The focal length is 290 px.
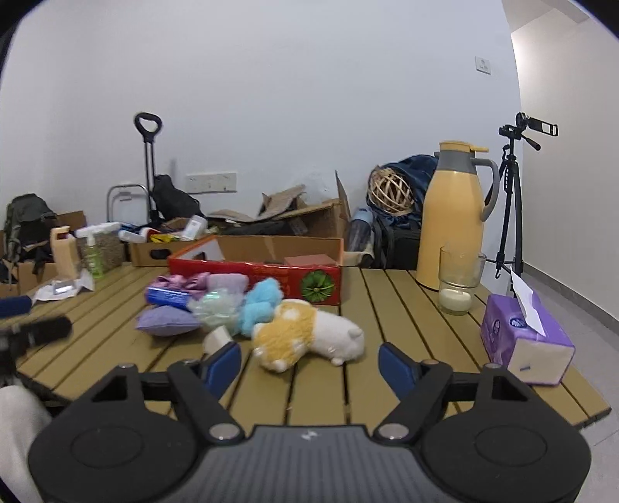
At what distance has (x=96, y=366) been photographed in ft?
0.94

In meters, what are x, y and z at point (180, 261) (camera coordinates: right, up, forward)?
(-0.241, 0.033, 0.493)

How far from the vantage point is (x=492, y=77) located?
0.92 m

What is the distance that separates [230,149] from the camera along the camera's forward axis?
113.5 centimetres

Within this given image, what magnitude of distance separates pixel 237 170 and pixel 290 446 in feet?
4.16

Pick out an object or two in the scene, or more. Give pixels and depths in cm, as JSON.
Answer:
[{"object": "slatted wooden table", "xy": [391, 293], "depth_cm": 54.3}]

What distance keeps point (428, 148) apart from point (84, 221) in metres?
1.82

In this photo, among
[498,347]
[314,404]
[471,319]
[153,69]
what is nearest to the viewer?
[314,404]

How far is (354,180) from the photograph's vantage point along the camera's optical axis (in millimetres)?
1155

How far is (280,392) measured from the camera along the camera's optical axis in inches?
11.23

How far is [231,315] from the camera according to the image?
0.36m

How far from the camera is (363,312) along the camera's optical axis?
1.536 ft

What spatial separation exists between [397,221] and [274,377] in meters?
0.85

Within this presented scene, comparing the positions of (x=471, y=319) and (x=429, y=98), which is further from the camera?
(x=429, y=98)

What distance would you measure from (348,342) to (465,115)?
1.26 meters

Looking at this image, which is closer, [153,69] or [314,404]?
[314,404]

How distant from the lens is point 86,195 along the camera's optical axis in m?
1.21

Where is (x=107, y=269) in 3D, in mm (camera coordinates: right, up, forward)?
(-555, 29, 645)
